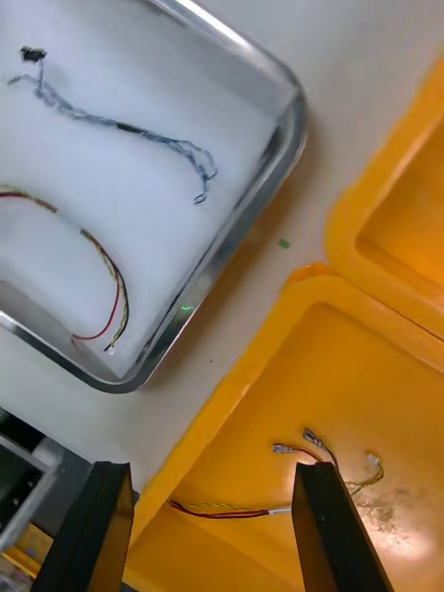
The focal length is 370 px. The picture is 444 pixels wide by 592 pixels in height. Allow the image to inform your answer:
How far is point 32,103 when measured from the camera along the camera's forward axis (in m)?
0.256

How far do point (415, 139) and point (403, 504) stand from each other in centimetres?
28.5

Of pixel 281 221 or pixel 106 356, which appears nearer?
pixel 281 221

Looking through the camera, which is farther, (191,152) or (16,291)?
(16,291)

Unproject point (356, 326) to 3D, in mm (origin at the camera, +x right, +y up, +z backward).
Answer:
(102, -22, -262)

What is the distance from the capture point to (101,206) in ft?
0.881

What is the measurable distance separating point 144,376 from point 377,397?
0.580ft

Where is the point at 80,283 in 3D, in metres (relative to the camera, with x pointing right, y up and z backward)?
(-0.107, 0.010, -0.291)

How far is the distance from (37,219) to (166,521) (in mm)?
292

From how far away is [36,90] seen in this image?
253 mm

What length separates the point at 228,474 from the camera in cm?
32.3

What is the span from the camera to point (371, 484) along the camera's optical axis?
29.7 cm

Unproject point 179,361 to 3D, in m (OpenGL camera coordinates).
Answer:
(-0.029, -0.055, -0.306)

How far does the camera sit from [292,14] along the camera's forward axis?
217mm

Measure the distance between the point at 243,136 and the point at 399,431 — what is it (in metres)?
0.245

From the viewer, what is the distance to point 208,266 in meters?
0.240

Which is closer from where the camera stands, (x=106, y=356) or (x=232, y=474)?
(x=106, y=356)

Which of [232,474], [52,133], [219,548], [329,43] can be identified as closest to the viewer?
[329,43]

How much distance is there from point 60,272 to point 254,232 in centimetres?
15.7

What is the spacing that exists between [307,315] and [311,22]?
0.186 metres

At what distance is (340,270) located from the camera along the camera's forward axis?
19.0 centimetres

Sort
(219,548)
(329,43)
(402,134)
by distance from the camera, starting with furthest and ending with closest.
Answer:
1. (219,548)
2. (329,43)
3. (402,134)

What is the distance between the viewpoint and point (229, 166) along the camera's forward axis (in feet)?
0.785
